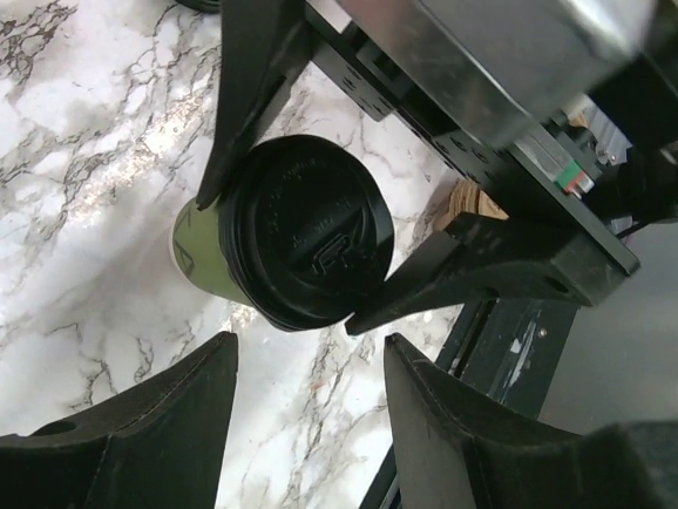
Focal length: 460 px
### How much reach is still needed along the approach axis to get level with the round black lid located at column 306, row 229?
Roughly 6.8 cm ahead of the tips.

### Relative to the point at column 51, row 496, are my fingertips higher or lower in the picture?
In the picture, the fingertips appear higher than the point at column 51, row 496.

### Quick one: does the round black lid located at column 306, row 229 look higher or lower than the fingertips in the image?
In the image, the round black lid located at column 306, row 229 appears higher than the fingertips.

